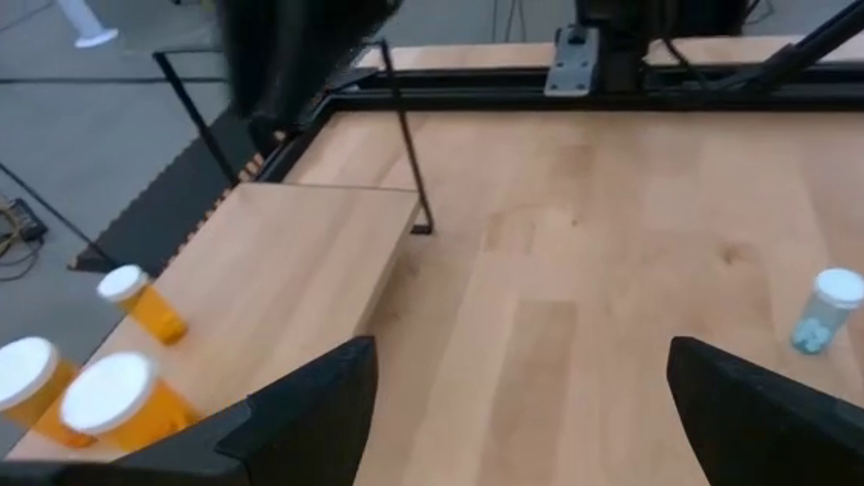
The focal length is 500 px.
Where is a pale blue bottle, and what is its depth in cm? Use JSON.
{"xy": [841, 291], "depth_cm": 29.4}
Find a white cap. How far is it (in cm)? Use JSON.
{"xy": [19, 366], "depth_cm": 27.7}
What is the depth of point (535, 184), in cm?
49.7
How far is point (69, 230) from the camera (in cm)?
204.9
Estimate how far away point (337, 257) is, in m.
0.40
